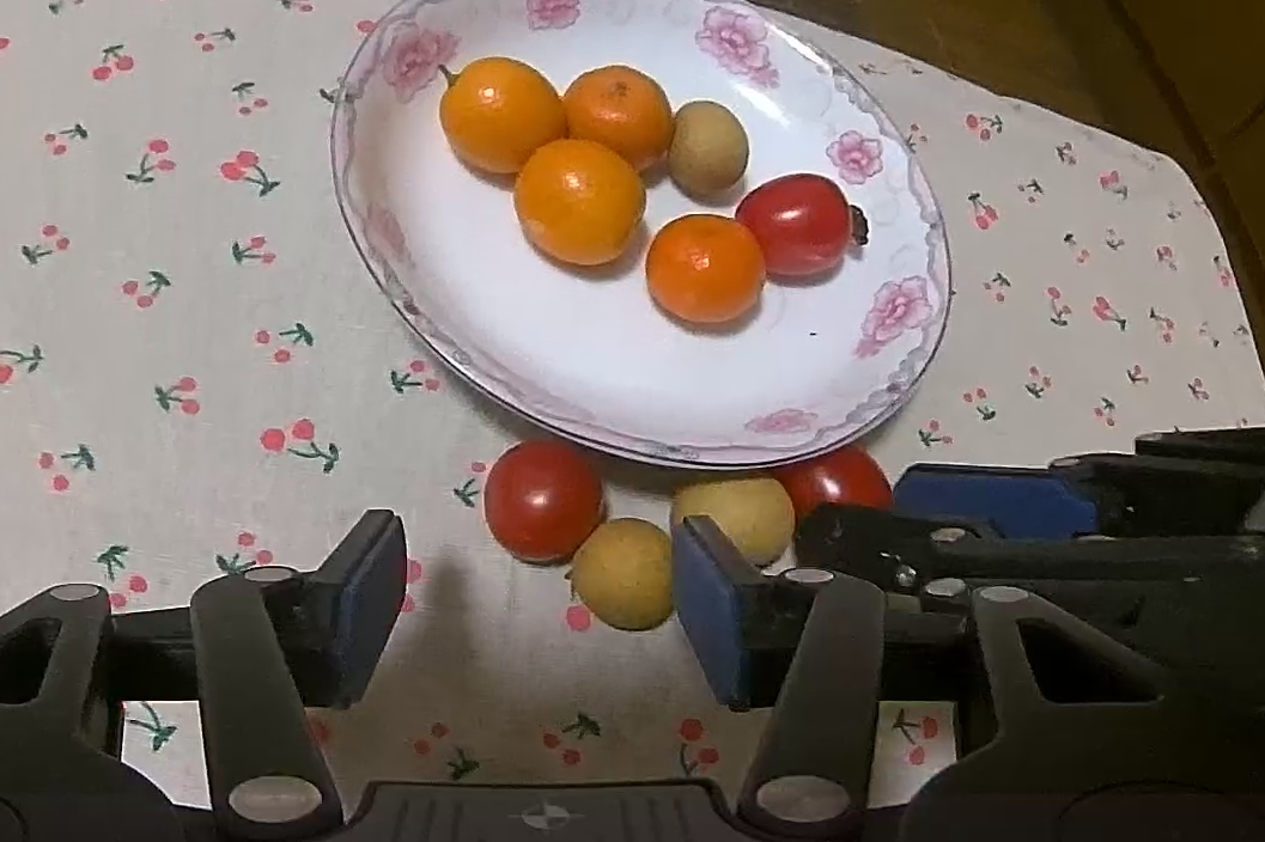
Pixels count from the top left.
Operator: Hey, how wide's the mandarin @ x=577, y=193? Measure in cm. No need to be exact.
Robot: 3 cm
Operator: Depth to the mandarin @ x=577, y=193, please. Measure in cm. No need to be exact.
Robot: 23 cm
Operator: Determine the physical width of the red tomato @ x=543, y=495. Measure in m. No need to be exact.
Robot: 0.03 m
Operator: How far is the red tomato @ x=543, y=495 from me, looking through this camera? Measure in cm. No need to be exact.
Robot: 20 cm
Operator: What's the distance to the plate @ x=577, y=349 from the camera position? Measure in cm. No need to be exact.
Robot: 24 cm
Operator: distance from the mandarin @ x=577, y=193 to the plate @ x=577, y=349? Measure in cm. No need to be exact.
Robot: 4 cm
